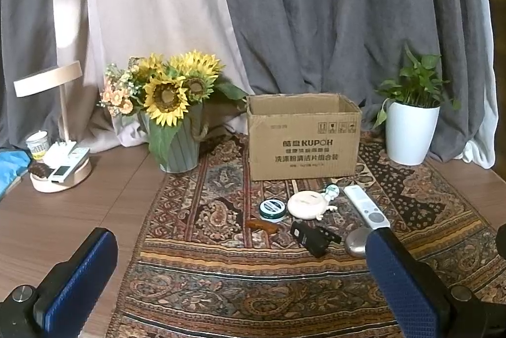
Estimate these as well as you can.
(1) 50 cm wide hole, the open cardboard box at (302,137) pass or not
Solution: Yes
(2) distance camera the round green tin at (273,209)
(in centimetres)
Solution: 51.9 cm
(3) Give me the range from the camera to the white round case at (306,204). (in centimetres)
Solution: 50.0 cm
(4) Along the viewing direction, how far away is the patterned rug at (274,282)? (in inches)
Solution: 15.3 in
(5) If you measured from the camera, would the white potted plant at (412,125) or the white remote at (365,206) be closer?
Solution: The white remote
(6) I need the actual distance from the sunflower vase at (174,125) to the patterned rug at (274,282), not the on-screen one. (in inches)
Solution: 13.1 in
